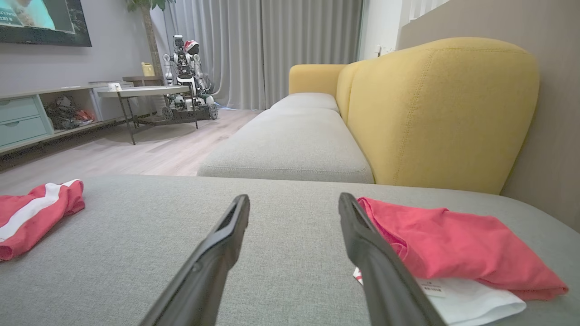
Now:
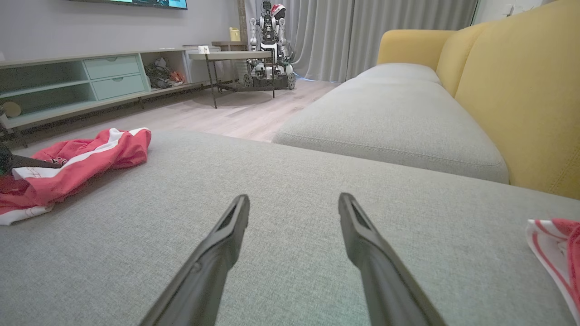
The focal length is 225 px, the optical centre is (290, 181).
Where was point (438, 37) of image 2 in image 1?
[334, 70]
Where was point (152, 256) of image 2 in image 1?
[111, 269]
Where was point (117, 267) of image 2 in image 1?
[85, 282]
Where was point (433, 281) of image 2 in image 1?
[293, 243]
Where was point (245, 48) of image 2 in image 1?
[161, 82]
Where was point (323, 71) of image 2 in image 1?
[243, 100]
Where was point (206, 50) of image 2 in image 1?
[118, 88]
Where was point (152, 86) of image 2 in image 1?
[55, 127]
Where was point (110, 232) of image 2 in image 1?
[70, 263]
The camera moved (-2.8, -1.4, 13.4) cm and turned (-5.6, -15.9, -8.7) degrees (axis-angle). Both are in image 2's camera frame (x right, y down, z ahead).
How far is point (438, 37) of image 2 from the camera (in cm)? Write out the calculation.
Match in image 1: (334, 70)
Lens distortion: small
Without the rotation = (334, 70) rotated by (5.6, 15.9, 8.7) degrees = (431, 41)
Parallax in x = 431 − 438 = -7 px, too small to triangulate
Estimated depth ≈ 206.6 cm
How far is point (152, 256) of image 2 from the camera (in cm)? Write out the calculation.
Match in image 1: (111, 269)
Lens distortion: small
Without the rotation = (111, 269) rotated by (5.6, 15.9, 8.7) degrees = (192, 214)
Parallax in y = 214 − 256 = -42 px
Pixels from centre = 214 − 181 = 33 px
Depth = (focal length × move down − pixels from centre × move ahead) / parallax = (225 × (-1.4) − 33 × 13.4) / (-42) = (-315 − 442.2) / (-42) = -757.2 / (-42) = 18.0 cm
